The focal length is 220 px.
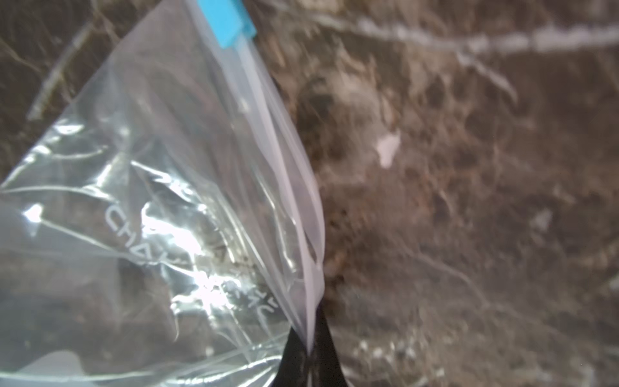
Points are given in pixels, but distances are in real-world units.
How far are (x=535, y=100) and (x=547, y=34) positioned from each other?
0.019m

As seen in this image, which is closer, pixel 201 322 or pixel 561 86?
pixel 561 86

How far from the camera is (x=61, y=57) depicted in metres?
0.076

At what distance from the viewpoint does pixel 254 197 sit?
0.086 meters

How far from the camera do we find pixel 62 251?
0.309ft

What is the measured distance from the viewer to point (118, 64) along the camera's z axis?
0.076 m

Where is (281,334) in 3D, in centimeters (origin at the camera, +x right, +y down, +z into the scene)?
(-1.2, 6.1, 10.1)

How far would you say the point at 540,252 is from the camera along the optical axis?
89mm

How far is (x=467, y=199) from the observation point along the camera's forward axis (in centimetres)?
8.5

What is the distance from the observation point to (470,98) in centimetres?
7.6

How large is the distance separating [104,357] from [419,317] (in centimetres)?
15.4

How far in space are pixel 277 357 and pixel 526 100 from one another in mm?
141

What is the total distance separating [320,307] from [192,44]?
104 mm

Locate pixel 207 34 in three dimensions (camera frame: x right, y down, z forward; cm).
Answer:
(-3.4, -5.0, 7.3)

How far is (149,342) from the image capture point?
0.343 ft

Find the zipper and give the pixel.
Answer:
[284,168]

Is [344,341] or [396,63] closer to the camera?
[396,63]
